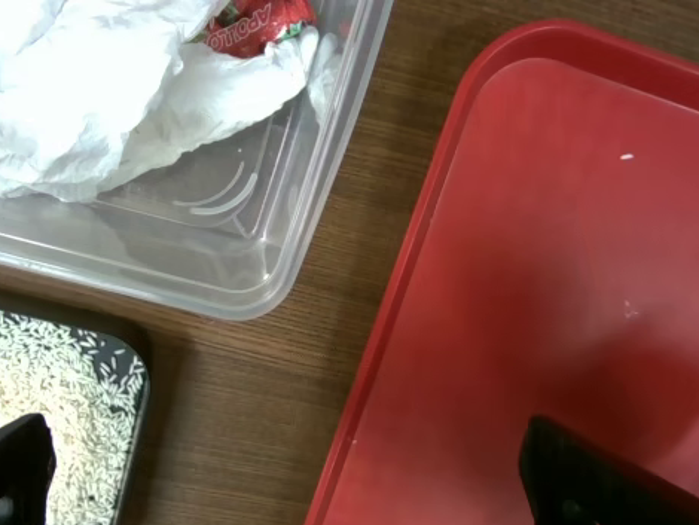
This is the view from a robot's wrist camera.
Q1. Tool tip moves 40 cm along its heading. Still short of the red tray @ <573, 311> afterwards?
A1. Nope

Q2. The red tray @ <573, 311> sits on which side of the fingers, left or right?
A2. Right

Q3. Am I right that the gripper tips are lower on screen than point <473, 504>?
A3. Nope

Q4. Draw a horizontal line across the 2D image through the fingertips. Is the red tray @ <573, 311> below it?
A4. Nope

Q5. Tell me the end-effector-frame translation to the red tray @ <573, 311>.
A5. 16.1 cm to the right, then 6.9 cm down, then 16.4 cm forward

